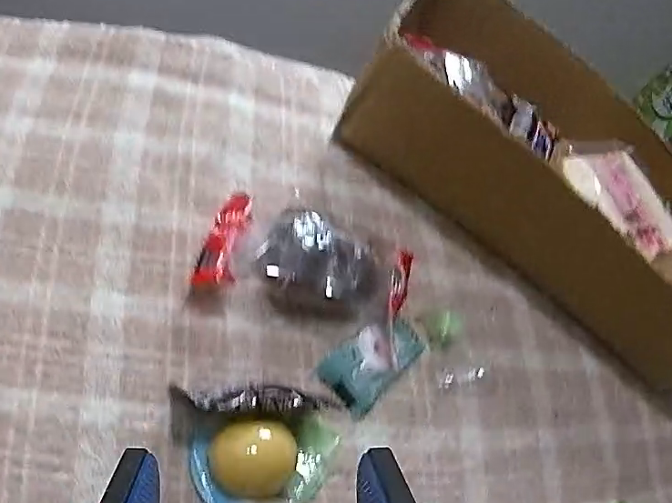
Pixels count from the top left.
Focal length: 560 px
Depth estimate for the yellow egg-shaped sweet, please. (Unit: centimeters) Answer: 16.4
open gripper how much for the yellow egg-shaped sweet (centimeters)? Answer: 2.7
